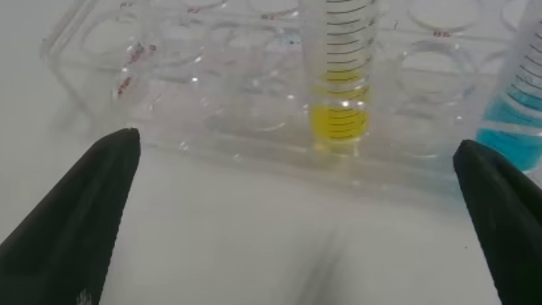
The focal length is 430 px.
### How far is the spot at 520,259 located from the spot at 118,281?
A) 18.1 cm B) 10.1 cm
A

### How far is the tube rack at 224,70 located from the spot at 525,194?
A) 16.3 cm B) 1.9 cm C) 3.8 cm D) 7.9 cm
A

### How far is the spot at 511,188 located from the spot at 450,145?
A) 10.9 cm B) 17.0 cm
A

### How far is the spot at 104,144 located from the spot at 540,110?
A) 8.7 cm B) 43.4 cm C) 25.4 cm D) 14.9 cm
D

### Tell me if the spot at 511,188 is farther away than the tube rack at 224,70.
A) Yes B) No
B

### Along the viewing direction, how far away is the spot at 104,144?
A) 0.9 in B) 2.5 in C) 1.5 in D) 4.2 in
D

